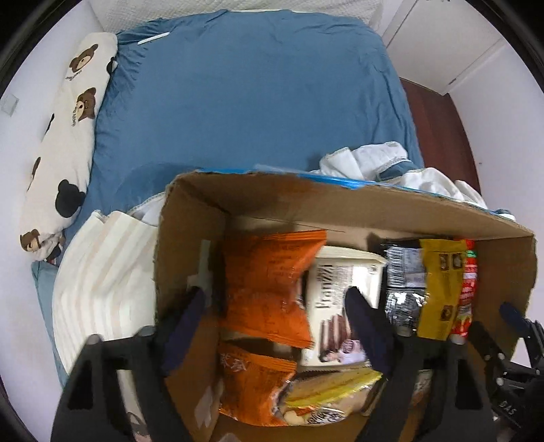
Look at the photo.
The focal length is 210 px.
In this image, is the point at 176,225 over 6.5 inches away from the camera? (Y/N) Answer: N
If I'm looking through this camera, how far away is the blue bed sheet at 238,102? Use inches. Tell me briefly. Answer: I'd estimate 21.5 inches.
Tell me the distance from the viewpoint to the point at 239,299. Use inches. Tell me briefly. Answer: Roughly 5.6 inches.
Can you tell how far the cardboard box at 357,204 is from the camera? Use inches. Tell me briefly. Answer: The camera is 4.2 inches from the cardboard box at 357,204.
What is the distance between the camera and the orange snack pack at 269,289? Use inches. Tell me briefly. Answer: Roughly 5.4 inches.
